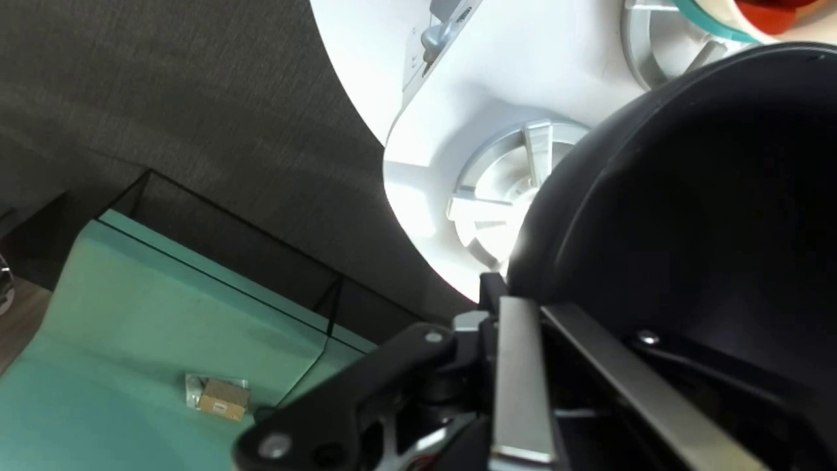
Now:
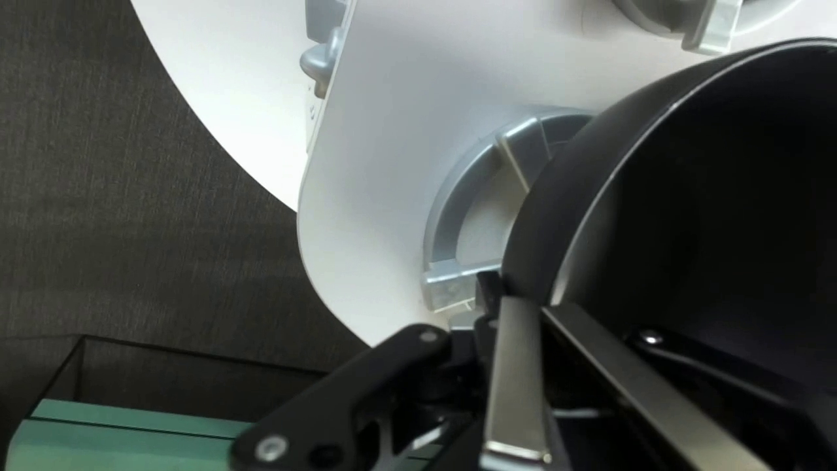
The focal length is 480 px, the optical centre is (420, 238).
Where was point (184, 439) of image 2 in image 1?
[211, 281]
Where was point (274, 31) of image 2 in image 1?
out of view
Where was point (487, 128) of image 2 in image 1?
[520, 118]
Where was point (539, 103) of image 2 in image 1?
[559, 112]
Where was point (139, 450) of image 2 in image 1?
[174, 277]
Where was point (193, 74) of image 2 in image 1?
out of view
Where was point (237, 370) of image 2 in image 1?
[266, 243]
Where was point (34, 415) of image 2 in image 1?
[100, 218]
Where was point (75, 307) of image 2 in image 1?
[150, 142]
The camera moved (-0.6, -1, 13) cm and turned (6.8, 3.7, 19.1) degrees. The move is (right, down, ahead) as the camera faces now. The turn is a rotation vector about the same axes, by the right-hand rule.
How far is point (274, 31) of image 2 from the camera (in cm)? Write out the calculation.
Match in image 1: out of view, so can't triangulate
Estimated depth ~ 57.0 cm
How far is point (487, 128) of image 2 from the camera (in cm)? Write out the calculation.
Match in image 1: (520, 118)
Lens distortion: small
With the camera's turn undone = (520, 118) rotated by (-6.8, -3.7, -19.1) degrees = (453, 157)
Disparity in x = 453 - 487 = -34 px
Pixels from centre = 453 - 420 = 33 px
Depth = (focal length * move right - pixels from centre * move ahead) / disparity = (480 * (-0.6) - 33 * 13) / (-34) = (-288 - 429) / (-34) = -717 / (-34) = 21.1 cm
